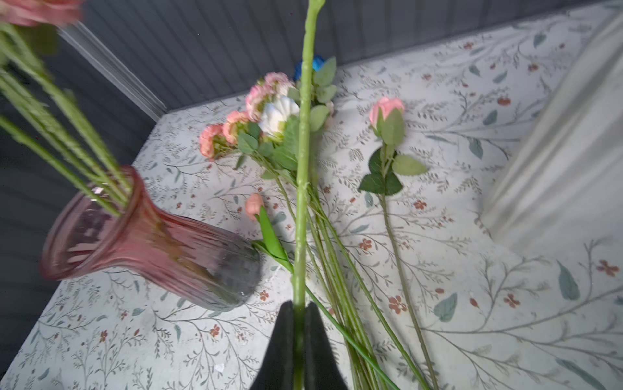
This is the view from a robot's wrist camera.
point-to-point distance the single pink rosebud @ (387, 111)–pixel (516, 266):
24.3 cm
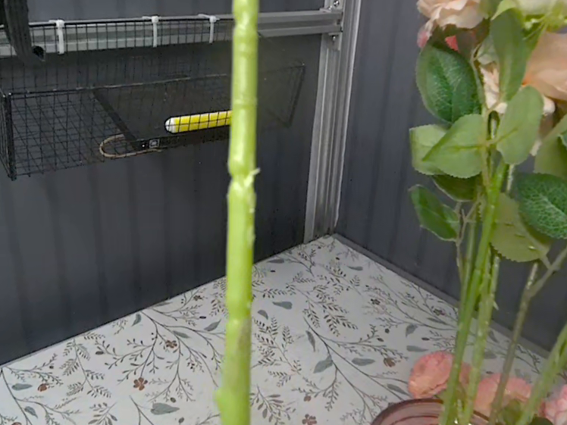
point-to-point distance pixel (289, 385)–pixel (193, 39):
44.7 cm
